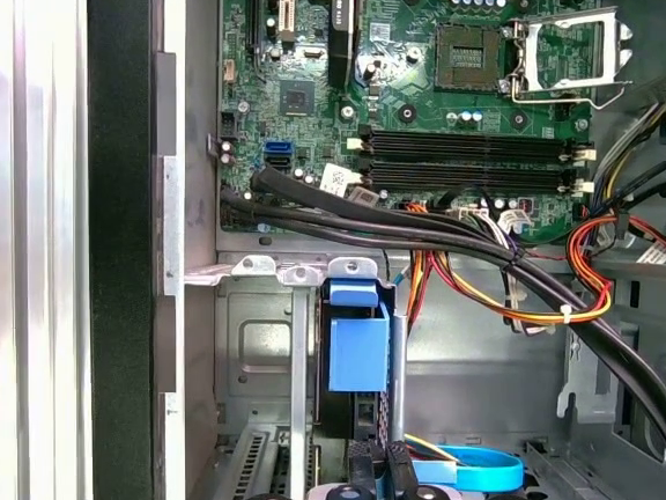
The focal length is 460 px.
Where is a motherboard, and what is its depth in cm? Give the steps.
Position in the image: (370, 97)
Endpoints: (219, 108), (590, 116)
Size in pixels = sqrt((590 - 219)^2 + (116 - 108)^2) = 371 px
True size ≈ 24.5 cm
Distance = focal length * true size / size in pixels = 460 * 24.5 / 371 = 30.4 cm
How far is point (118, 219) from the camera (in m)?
0.138
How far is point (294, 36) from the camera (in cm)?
28.1
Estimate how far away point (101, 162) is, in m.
0.137
